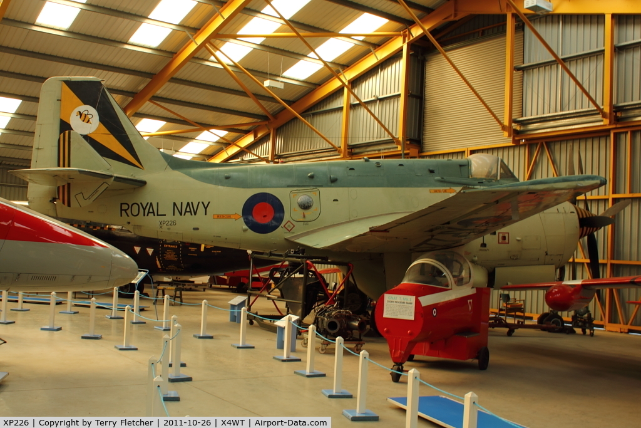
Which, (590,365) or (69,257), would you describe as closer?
(69,257)

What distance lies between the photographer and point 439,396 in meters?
6.11

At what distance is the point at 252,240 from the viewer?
11.1 m

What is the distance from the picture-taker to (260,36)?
57.5ft

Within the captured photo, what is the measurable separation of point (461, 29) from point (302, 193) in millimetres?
13064

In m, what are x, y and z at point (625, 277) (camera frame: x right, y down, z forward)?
(4.61, 0.97, 7.81)

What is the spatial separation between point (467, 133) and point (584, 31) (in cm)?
503

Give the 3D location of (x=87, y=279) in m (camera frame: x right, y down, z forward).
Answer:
(-2.81, 0.79, 6.21)

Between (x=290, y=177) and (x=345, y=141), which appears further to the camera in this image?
(x=345, y=141)

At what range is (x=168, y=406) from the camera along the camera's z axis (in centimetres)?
538

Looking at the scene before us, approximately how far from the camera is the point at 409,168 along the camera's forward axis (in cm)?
1122

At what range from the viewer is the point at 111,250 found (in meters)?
6.47

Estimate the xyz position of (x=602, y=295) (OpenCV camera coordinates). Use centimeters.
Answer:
(849, 245, 1552)

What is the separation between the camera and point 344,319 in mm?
9273

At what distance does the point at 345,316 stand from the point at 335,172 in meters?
3.35

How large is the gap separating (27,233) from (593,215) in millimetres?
11161

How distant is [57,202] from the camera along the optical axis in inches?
429

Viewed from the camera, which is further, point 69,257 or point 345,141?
point 345,141

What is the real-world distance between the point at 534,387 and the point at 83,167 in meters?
9.67

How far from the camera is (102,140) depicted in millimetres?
11453

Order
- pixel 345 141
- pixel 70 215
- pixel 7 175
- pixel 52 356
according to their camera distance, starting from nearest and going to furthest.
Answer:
pixel 52 356
pixel 70 215
pixel 345 141
pixel 7 175

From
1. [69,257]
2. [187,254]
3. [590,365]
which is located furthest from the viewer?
[187,254]

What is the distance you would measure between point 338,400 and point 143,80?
18.6 m
